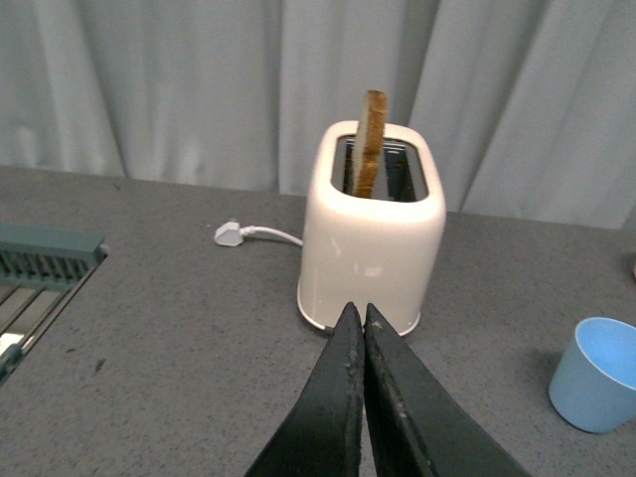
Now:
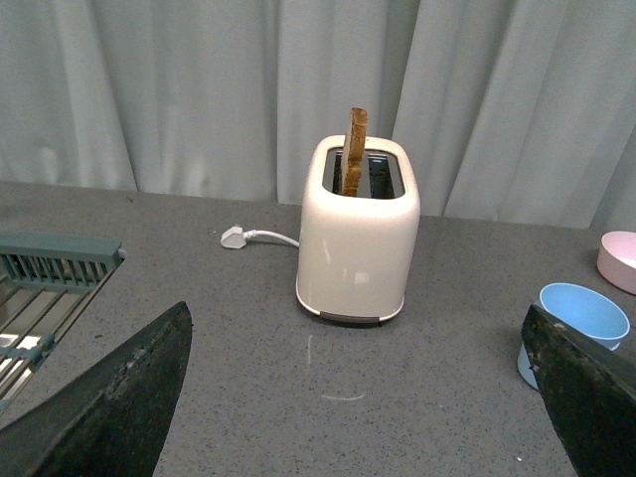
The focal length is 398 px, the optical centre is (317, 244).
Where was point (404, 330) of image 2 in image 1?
[420, 348]
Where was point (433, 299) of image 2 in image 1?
[452, 310]
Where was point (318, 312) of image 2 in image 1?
[323, 327]
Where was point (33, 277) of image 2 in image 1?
[7, 273]
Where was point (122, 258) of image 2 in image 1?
[105, 255]
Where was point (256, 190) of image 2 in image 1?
[256, 178]
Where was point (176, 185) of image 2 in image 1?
[167, 171]
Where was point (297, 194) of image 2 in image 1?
[301, 184]
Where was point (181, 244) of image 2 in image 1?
[171, 240]
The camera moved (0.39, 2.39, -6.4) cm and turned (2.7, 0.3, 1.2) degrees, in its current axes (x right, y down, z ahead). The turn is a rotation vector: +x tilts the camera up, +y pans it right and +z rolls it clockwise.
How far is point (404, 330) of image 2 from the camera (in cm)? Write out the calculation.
Match in image 1: (420, 348)
Lens distortion: small
Corrected for the turn = (420, 348) rotated by (-2.7, -0.3, -1.2) degrees = (422, 366)
Shift in y = 366 - 330 = 36 px
Pixels from centre = 366 - 244 = 122 px
Depth = (focal length * move down - pixels from centre * move ahead) / shift = (398 * 2.39 - 122 * (-6.4)) / 36 = (951.22 - (-780.8)) / 36 = 1732.02 / 36 = 48.1 cm
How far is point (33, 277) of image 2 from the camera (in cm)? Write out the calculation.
Match in image 1: (7, 273)
Lens distortion: small
Corrected for the turn = (7, 273) rotated by (-2.7, -0.3, -1.2) degrees = (3, 299)
Shift in x = 3 - 33 = -30 px
Pixels from centre = 3 - 317 = -314 px
Depth = (focal length * move right - pixels from centre * move ahead) / shift = (398 * 0.39 - (-314) * (-6.4)) / (-30) = (155.22 - 2009.6) / (-30) = -1854.38 / (-30) = 61.8 cm
